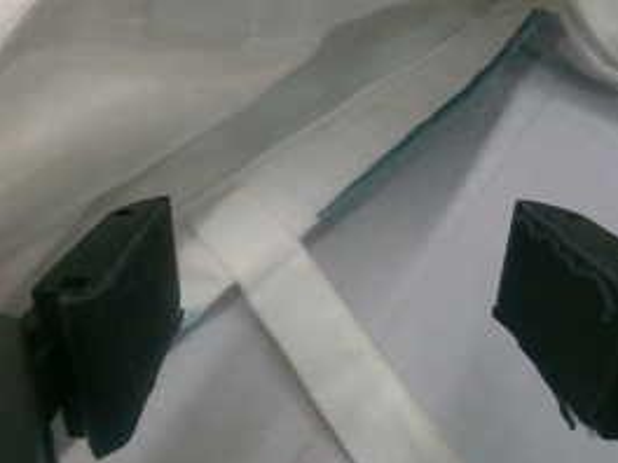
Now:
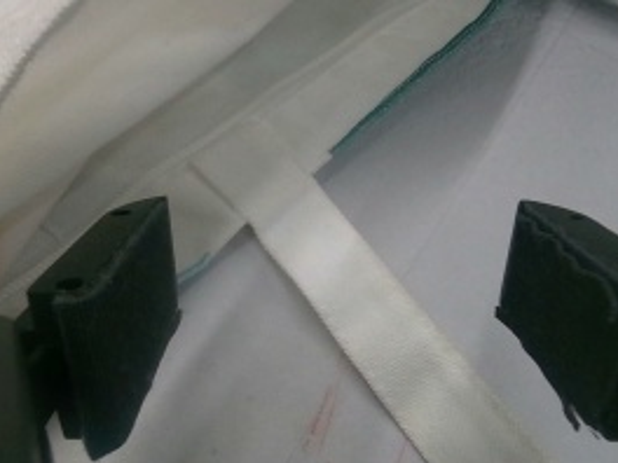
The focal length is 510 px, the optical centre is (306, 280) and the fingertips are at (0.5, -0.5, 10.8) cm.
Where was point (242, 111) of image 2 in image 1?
[238, 172]
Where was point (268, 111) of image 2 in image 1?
[262, 173]
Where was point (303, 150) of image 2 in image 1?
[292, 214]
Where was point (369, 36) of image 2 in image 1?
[361, 104]
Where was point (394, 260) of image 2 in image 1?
[372, 324]
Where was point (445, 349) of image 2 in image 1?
[414, 413]
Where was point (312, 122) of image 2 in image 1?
[303, 186]
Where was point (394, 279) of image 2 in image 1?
[371, 342]
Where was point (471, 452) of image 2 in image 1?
out of view
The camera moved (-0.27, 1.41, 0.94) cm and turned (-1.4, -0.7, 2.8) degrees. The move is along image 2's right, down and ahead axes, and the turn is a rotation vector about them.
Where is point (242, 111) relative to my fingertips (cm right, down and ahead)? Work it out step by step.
In image 1: (238, 172)
Lens distortion: small
Corrected for the turn = (238, 172) rotated by (1.4, 0.7, -2.8) degrees = (238, 162)
Parallax in y = 162 - 111 = 51 px
Pixels from centre = 162 - 280 = -118 px
Depth = (focal length * move down - pixels from centre * move ahead) / parallax = (510 * 1.41 - (-118) * 0.94) / 51 = (719.1 - (-110.92)) / 51 = 830.02 / 51 = 16.3 cm
Right of the camera = (x - centre x) * depth / focal length = (242 - 306) * 16.3 / 510 = -2.0 cm
Down from the camera = (y - centre y) * depth / focal length = (111 - 280) * 16.3 / 510 = -5.4 cm
From the fingertips = (right, down, depth) - fingertips = (-2.0, -5.4, 16.3) - (0.5, -0.5, 10.8) = (-2.5, -4.9, 5.5) cm
Between the fingers? no
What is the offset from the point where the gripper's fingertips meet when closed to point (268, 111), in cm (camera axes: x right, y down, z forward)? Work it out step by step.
In image 1: (262, 173)
Lens distortion: small
Corrected for the turn = (262, 173) rotated by (1.4, 0.7, -2.8) degrees = (263, 162)
Parallax in y = 162 - 111 = 51 px
Pixels from centre = 162 - 280 = -118 px
Depth = (focal length * move down - pixels from centre * move ahead) / parallax = (510 * 1.41 - (-118) * 0.94) / 51 = (719.1 - (-110.92)) / 51 = 830.02 / 51 = 16.3 cm
Right of the camera = (x - centre x) * depth / focal length = (268 - 306) * 16.3 / 510 = -1.2 cm
Down from the camera = (y - centre y) * depth / focal length = (111 - 280) * 16.3 / 510 = -5.4 cm
From the fingertips = (right, down, depth) - fingertips = (-1.2, -5.4, 16.3) - (0.5, -0.5, 10.8) = (-1.7, -4.9, 5.5) cm
Between the fingers? no
